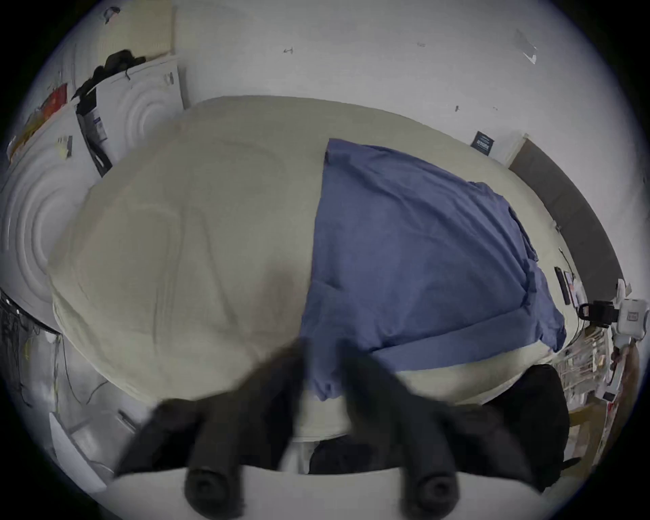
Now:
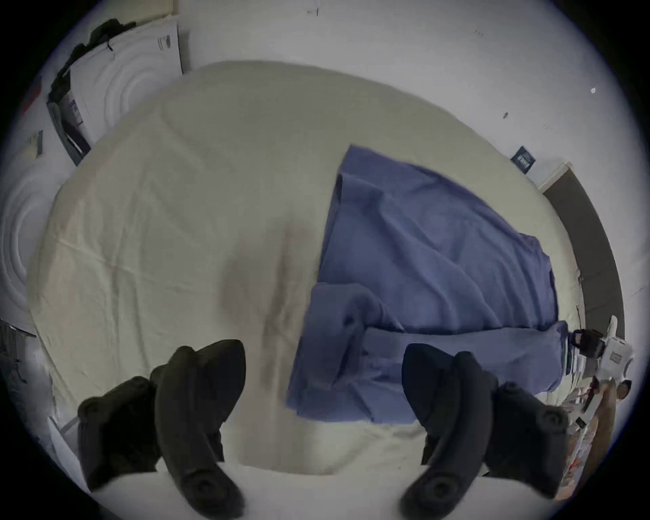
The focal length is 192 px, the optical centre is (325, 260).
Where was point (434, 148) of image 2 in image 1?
[391, 139]
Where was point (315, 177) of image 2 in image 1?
[314, 156]
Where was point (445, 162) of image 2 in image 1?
[399, 146]
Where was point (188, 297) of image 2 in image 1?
[248, 208]
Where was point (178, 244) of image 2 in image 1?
[237, 187]
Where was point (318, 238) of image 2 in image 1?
[322, 179]
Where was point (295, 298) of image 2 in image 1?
[314, 202]
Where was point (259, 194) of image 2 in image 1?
[284, 164]
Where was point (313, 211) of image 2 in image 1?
[317, 169]
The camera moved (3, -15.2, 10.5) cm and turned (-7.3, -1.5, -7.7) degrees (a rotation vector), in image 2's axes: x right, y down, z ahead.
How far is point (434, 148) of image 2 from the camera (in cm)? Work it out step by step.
Match in image 1: (391, 139)
Lens distortion: too large to triangulate
Estimated depth ≈ 31.6 cm
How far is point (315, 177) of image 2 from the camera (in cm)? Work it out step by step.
Match in image 1: (314, 156)
Lens distortion: too large to triangulate
Estimated depth ≈ 20.9 cm
